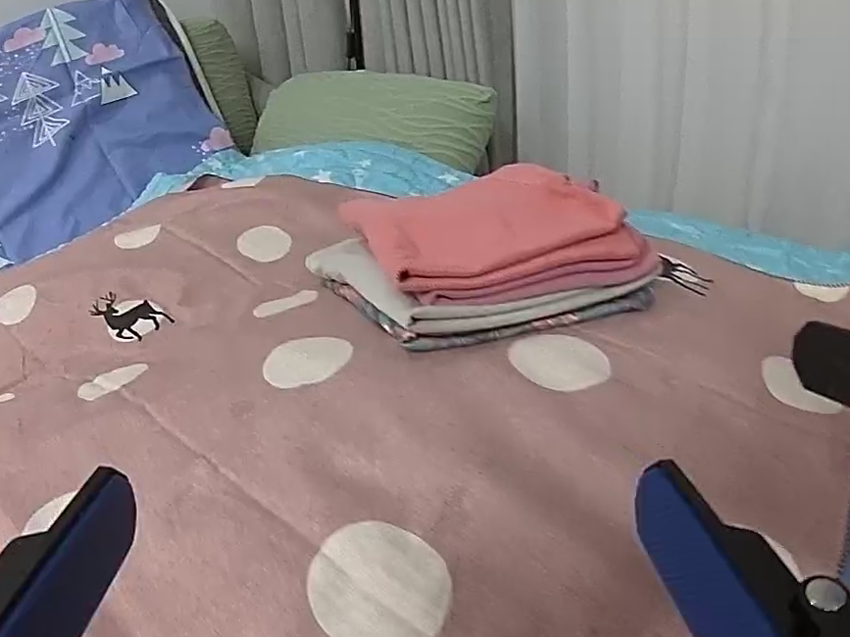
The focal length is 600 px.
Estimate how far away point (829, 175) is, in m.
0.701
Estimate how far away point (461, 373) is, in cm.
37.0
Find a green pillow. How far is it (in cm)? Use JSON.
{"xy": [437, 119], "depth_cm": 94.2}
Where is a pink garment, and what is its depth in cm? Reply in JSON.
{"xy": [514, 216], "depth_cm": 47.3}
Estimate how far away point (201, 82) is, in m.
1.211
